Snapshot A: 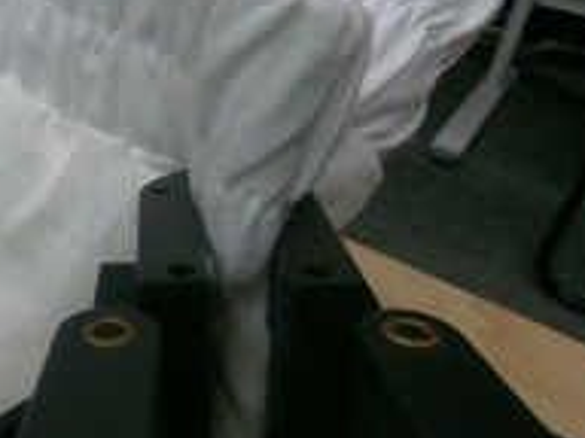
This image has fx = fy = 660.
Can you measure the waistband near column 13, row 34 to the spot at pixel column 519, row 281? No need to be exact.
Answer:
52 inches
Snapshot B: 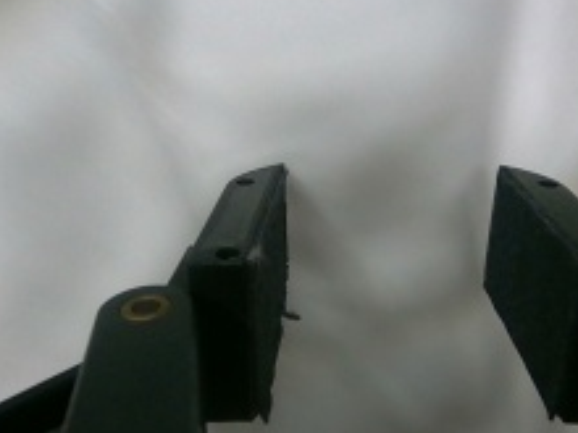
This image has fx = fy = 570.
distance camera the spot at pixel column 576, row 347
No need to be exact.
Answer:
3 inches
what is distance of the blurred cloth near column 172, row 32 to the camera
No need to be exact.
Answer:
7 inches
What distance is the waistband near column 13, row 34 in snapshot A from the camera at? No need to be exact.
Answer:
5 inches
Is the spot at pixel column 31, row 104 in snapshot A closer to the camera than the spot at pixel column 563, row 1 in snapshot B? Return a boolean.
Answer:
true
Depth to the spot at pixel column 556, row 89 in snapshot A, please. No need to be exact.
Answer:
75 inches
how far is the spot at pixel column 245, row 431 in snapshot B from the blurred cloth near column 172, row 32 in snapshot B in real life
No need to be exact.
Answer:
5 inches
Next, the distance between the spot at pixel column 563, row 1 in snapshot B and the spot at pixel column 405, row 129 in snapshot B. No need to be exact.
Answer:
3 inches
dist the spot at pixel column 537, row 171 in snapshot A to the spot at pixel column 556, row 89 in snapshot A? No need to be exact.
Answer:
15 inches
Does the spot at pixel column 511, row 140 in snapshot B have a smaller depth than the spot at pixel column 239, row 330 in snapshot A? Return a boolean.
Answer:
false
